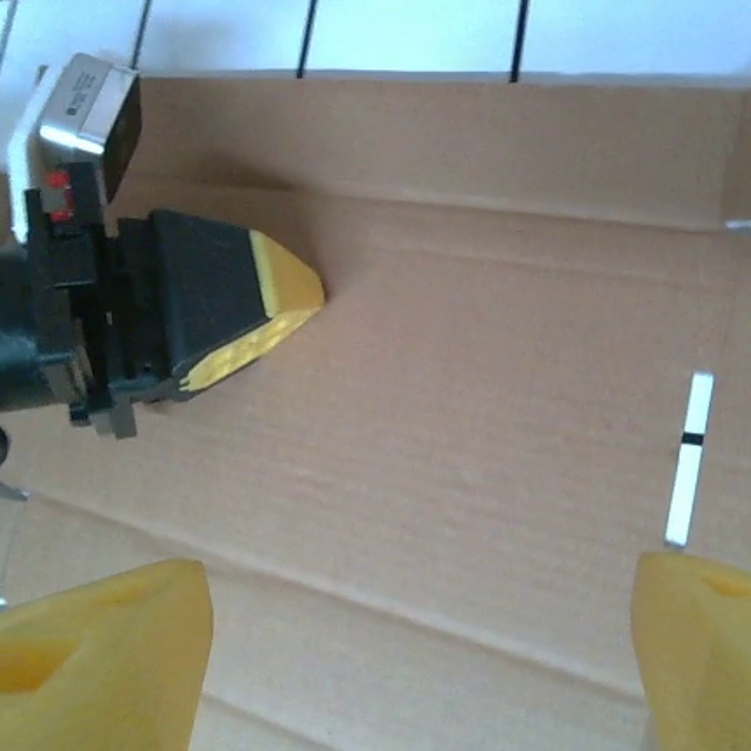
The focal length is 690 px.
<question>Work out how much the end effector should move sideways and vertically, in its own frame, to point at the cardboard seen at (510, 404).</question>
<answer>Right 36 millimeters; down 61 millimeters.</answer>
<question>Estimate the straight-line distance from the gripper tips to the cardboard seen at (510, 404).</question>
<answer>163 millimeters.</answer>
